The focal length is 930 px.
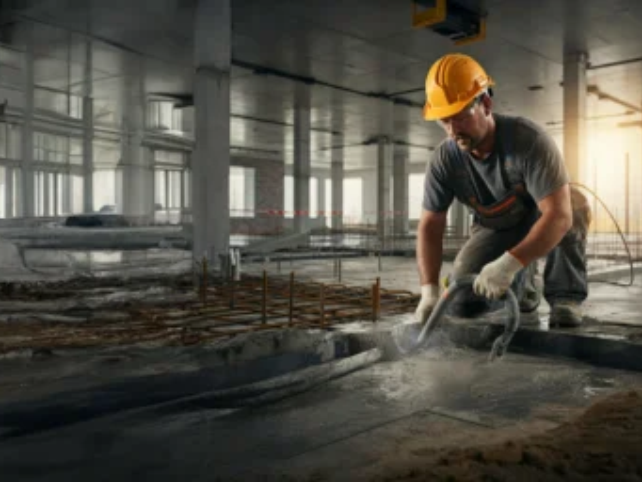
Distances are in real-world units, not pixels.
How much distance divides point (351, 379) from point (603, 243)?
2258 cm

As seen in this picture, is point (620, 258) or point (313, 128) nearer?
point (620, 258)

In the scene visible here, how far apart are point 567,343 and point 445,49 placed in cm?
1250

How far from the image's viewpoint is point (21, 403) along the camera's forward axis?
3.44 metres

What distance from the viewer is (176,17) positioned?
49.7ft

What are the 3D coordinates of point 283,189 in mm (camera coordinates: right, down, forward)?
(-1706, -2508, 45865)

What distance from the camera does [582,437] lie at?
290 centimetres

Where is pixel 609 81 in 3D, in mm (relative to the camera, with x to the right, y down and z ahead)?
(6200, -3417, 19517)

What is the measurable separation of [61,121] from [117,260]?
10.9m

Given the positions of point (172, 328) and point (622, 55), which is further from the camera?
point (622, 55)

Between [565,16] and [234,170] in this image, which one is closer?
[565,16]

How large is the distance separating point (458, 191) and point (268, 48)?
1295 centimetres

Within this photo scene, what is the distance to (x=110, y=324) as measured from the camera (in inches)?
265

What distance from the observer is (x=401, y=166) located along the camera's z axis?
115ft

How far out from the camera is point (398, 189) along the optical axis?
34.2 m

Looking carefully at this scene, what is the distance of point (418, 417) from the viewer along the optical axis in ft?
11.1

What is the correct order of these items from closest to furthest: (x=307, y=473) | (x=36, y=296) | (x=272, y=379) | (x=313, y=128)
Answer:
1. (x=307, y=473)
2. (x=272, y=379)
3. (x=36, y=296)
4. (x=313, y=128)

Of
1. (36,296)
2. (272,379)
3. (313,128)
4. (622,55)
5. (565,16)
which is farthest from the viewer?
(313,128)

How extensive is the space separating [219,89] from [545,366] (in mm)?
9277

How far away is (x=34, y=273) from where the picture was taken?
12272 millimetres

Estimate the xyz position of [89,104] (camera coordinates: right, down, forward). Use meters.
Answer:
(-5.60, -3.35, 23.76)

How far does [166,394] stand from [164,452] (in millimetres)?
717

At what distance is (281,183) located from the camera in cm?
4945
